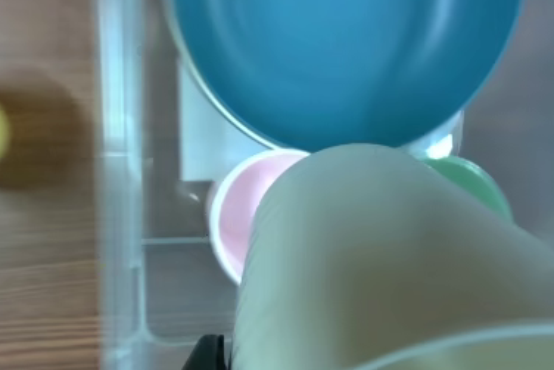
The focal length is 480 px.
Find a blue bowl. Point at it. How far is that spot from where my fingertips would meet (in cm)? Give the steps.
Where the fingertips would meet: at (232, 357), depth: about 9.5 cm
Blue bowl: at (342, 18), depth: about 32.2 cm
Ahead = object depth - fingertip depth = 32.2 - 9.5 = 22.7 cm
Right of the fingertips: about 7.2 cm
Down from the fingertips: about -14.8 cm
Total distance = sqrt(ahead^2 + right^2 + down^2) = sqrt(22.7^2 + 7.2^2 + (-14.8)^2) = 28.0 cm
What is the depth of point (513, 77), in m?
0.37
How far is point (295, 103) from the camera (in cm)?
31.2
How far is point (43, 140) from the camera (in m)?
0.31
